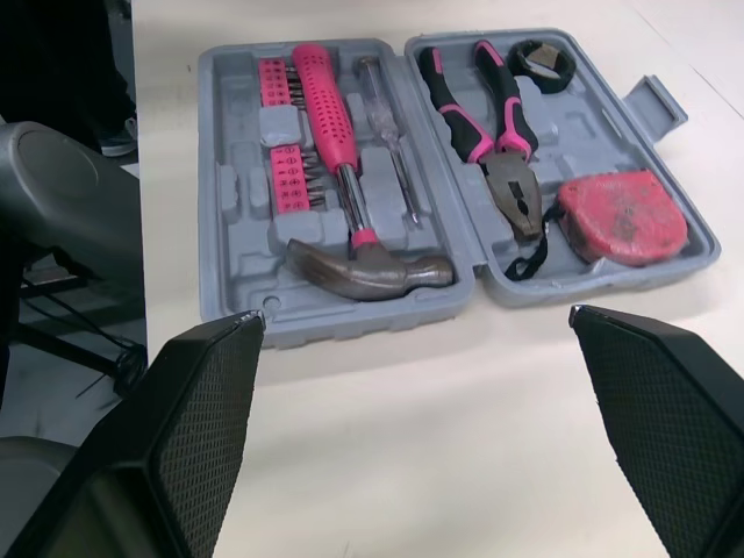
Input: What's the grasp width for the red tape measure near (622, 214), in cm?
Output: It measures about 6.0 cm.
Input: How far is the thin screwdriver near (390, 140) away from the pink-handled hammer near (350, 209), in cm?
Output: Just about 5.6 cm.
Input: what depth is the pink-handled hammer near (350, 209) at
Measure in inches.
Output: Estimated at 9.0 in.
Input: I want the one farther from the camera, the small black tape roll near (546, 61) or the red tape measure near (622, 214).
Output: That would be the small black tape roll.
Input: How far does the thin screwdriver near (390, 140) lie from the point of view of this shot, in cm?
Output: It's roughly 25.8 cm from the lens.
